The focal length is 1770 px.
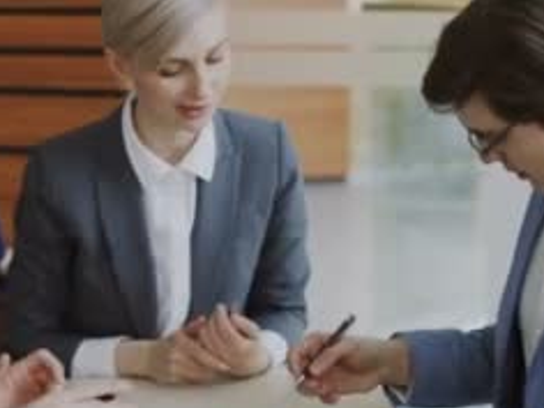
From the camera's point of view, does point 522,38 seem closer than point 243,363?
Yes

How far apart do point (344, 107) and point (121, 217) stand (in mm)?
3636

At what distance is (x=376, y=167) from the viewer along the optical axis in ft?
23.1

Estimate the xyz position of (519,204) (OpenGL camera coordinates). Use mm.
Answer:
(710, 1, -5190)

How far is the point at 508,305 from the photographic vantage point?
2.64 metres

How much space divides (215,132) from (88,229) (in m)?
0.29

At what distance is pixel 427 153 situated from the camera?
6.97 metres

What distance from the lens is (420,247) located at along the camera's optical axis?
24.2 feet

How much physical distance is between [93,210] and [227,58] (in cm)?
36

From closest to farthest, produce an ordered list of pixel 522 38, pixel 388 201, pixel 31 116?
pixel 522 38
pixel 31 116
pixel 388 201

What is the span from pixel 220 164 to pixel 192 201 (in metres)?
0.08

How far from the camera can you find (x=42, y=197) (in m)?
3.13

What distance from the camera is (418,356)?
2.82m

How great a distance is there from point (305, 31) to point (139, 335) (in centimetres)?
354

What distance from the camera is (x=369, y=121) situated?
6731mm

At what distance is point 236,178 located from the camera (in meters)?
3.16

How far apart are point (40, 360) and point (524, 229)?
0.74m

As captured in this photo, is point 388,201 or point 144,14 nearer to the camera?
point 144,14

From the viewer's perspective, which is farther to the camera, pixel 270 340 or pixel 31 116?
pixel 31 116

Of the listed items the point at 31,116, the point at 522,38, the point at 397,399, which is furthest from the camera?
the point at 31,116

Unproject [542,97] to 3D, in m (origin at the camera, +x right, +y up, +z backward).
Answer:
(0.35, 0.14, -2.34)

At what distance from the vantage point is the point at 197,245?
3138mm

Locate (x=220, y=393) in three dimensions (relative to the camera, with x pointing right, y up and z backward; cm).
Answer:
(-8, -30, -284)
